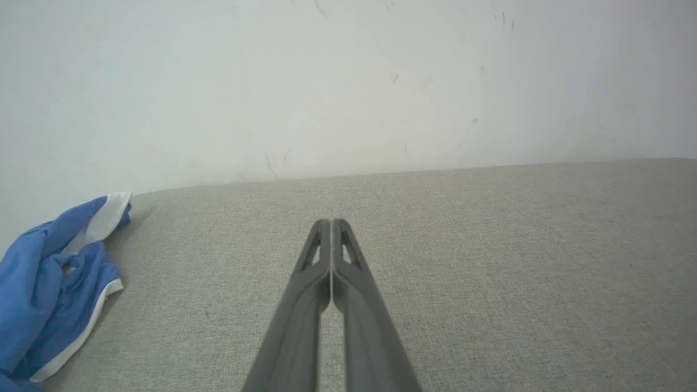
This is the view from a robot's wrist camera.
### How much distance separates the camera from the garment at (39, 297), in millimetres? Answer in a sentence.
The garment at (39, 297) lies at roughly 200 mm from the camera.

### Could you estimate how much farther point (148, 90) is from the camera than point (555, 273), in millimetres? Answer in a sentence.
The extra depth of point (148, 90) over point (555, 273) is 195 mm.

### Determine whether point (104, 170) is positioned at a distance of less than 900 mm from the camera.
Yes.

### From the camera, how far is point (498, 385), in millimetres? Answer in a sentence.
Point (498, 385) lies at roughly 185 mm from the camera.

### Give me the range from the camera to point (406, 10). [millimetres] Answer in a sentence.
From the lens, point (406, 10) is about 419 mm away.

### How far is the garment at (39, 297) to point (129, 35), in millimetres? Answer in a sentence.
Between the garment at (39, 297) and point (129, 35), the distance is 394 mm.

